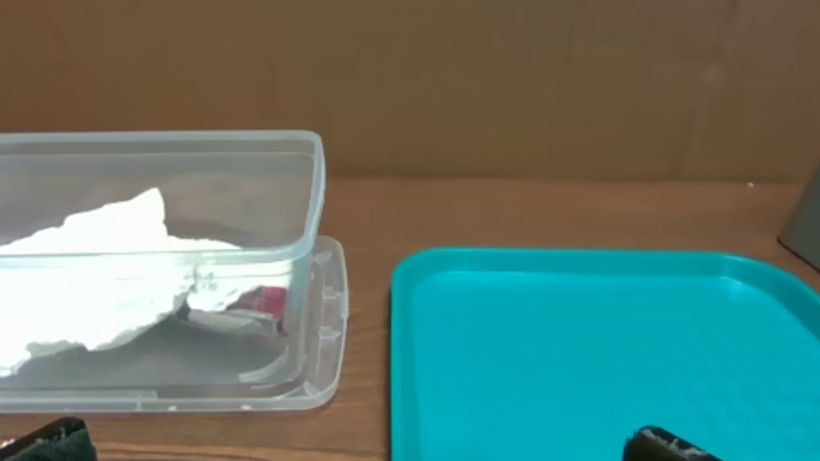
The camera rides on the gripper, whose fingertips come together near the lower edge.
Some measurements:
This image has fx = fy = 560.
the teal tray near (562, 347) sideways distance from gripper (m; count right as positive):
0.132
tool tip to the teal tray along axis (m):
0.231
